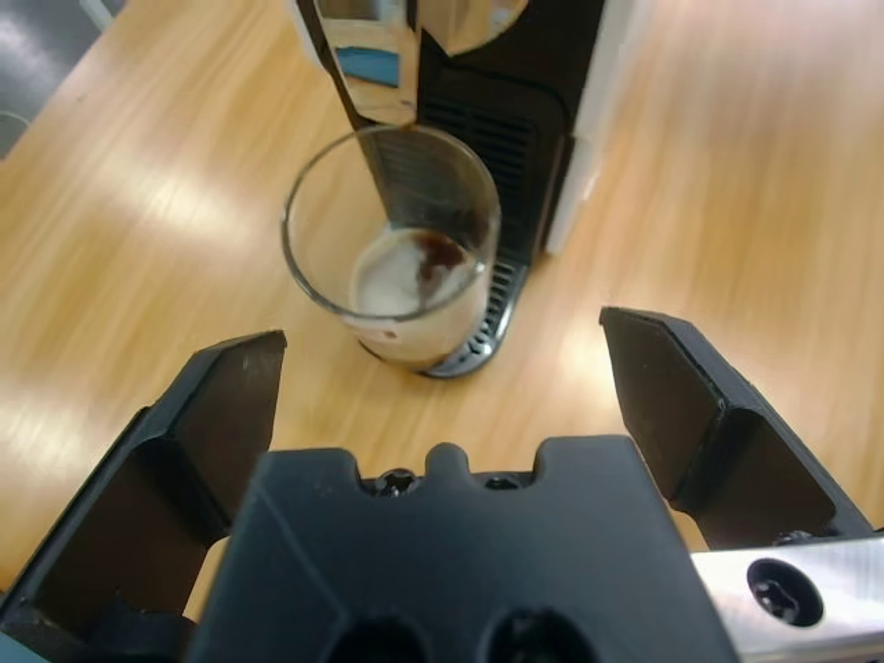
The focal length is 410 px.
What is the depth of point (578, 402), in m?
0.218
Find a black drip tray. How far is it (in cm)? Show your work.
Position in the image: (507, 276)
Opposite edges: (450, 377), (522, 264)
Size in pixels = sqrt((522 - 450)**2 + (377 - 264)**2) = 134 px
Real size ~ 7.0 cm
Depth = focal length * real size / size in pixels = 410 * 7.0 / 134 = 21.4 cm
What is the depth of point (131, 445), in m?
0.068
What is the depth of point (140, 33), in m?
0.324
